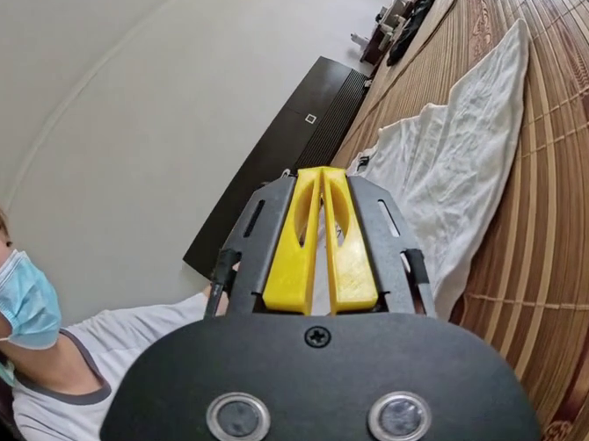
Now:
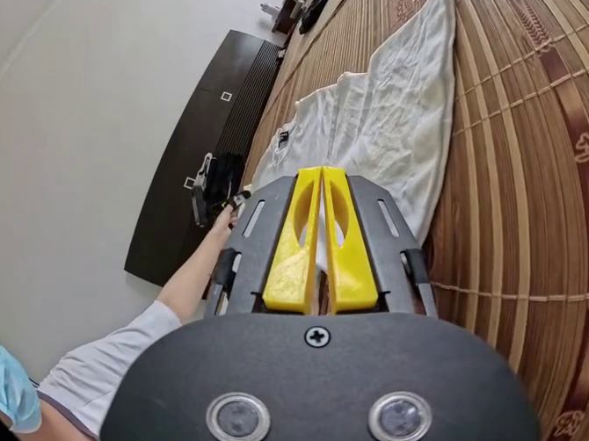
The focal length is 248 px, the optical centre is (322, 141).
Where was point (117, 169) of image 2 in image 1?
[198, 168]
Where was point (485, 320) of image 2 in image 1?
[505, 324]
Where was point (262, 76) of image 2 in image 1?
[347, 103]
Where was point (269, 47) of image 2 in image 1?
[356, 76]
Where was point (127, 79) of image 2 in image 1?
[220, 90]
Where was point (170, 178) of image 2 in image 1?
[247, 186]
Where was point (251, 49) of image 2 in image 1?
[339, 76]
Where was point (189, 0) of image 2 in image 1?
[283, 24]
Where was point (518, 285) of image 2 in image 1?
[537, 293]
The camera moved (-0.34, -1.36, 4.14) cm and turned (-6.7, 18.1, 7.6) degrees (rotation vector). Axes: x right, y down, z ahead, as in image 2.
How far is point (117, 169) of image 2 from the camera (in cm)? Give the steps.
Same point in image 1: (198, 168)
Lens distortion: too large to triangulate
Depth by eye ≈ 144.2 cm
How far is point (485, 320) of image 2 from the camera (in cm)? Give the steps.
Same point in image 1: (505, 324)
Lens distortion: too large to triangulate
Depth by eye ≈ 8.9 cm
